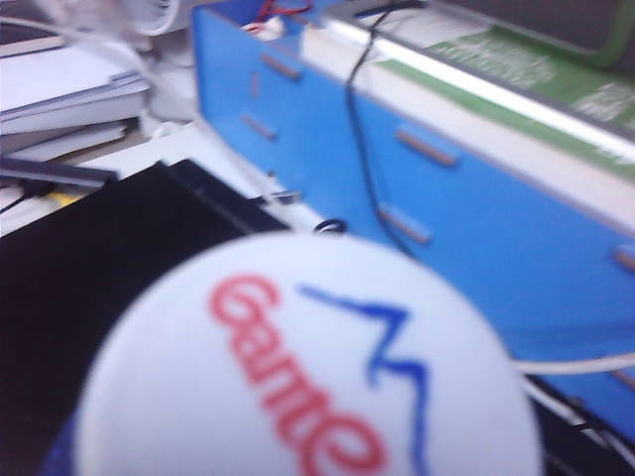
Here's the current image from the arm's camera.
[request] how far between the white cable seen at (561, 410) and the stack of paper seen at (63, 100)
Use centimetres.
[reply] 48.5 centimetres
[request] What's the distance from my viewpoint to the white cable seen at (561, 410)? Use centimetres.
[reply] 24.8 centimetres
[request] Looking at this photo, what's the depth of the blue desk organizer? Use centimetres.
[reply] 24.3 centimetres
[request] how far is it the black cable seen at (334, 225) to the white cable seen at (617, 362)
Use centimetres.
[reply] 19.3 centimetres
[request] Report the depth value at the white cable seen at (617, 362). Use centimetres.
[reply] 19.6 centimetres
